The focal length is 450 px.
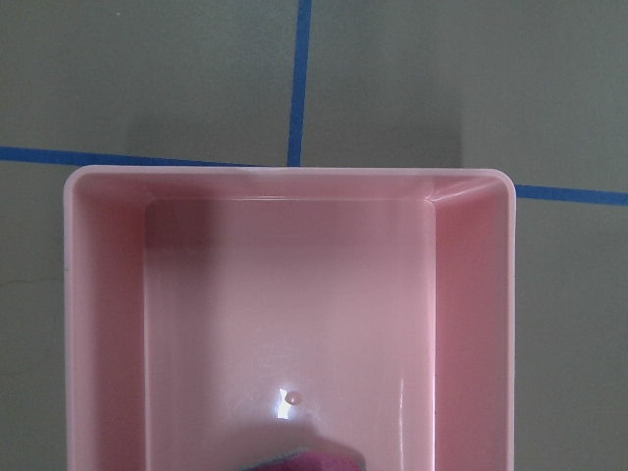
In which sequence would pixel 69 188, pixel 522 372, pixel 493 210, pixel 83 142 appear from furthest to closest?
pixel 522 372, pixel 83 142, pixel 493 210, pixel 69 188

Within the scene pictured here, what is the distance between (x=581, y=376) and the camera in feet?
1.20

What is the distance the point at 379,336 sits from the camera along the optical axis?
0.35 m

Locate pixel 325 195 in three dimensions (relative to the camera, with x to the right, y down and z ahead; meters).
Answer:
(0.007, -0.028, 0.331)

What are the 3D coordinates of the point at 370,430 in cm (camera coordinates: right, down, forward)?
(4.3, 15.2, 35.1)

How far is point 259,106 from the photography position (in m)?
0.34

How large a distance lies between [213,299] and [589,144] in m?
0.32

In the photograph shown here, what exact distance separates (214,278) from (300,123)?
135 mm

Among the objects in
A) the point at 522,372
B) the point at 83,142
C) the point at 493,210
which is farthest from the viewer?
the point at 522,372

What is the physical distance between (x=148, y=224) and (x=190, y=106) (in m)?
0.09

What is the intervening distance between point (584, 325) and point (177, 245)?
1.075ft

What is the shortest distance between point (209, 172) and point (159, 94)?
0.436ft

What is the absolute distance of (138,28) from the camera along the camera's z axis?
337 mm

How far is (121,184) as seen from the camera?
0.27 metres

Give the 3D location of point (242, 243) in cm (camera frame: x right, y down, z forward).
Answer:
(-5.5, 0.7, 34.3)

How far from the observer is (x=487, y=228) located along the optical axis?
0.911 ft

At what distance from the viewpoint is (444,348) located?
34.0 centimetres

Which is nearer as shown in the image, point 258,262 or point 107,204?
point 107,204

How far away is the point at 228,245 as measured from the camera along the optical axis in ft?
1.12

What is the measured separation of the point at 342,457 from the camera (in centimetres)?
34.9

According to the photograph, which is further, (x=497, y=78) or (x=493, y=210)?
(x=497, y=78)

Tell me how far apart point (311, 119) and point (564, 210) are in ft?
0.70

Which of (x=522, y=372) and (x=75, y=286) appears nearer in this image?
(x=75, y=286)
